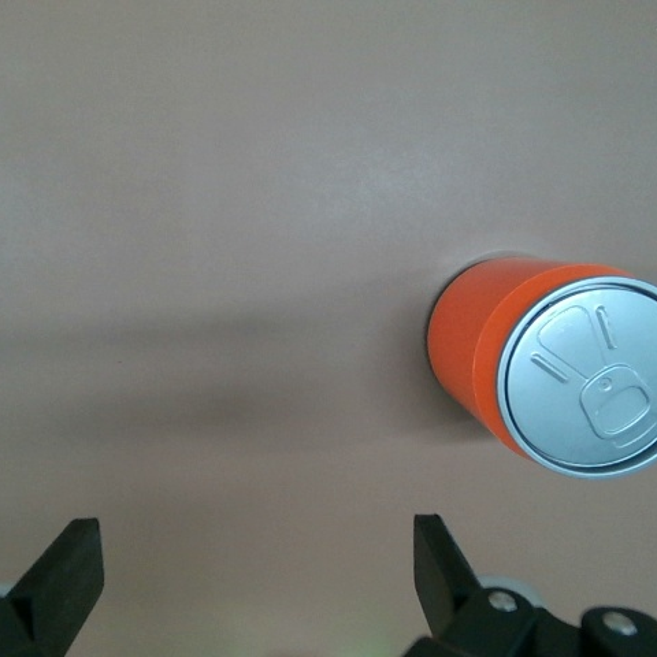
the can at <574, 359> lateral offset from jaws	23.4 centimeters to the right
range to the can at <574, 359>	41.5 centimeters
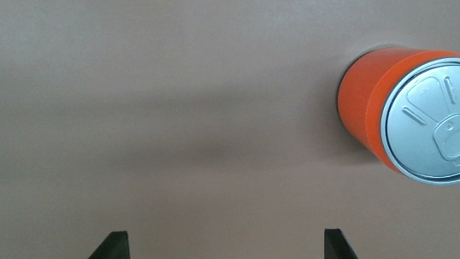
the can at <432, 112> lateral offset from jaws	24.2 centimeters to the right
range to the can at <432, 112>	41.1 centimeters
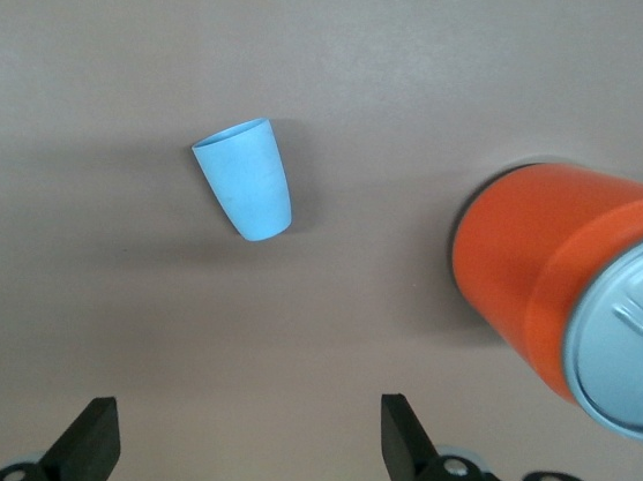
the orange can at <550, 243> lateral offset from jaws	21.5 centimeters to the right
range to the small light blue cup at <239, 159>	39.8 centimeters
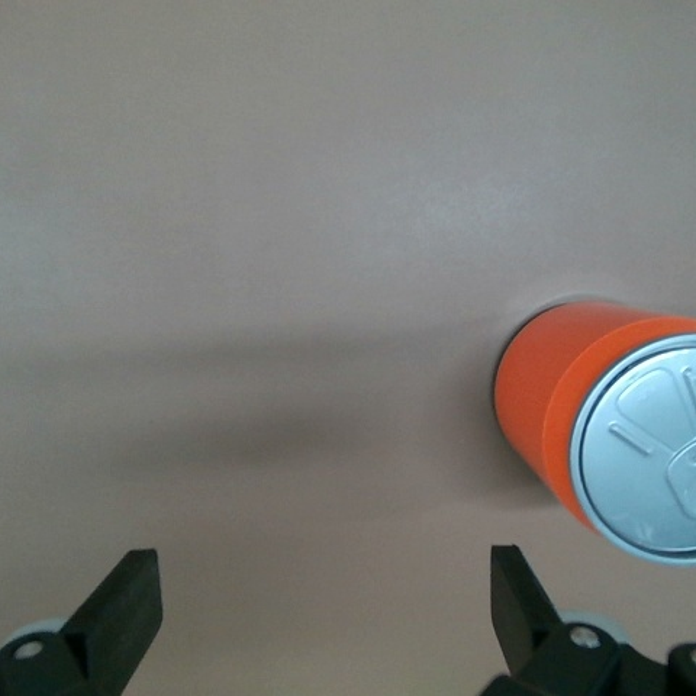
the can at <664, 427> lateral offset from jaws	21.8 centimeters to the right
range to the can at <664, 427>	38.0 centimeters
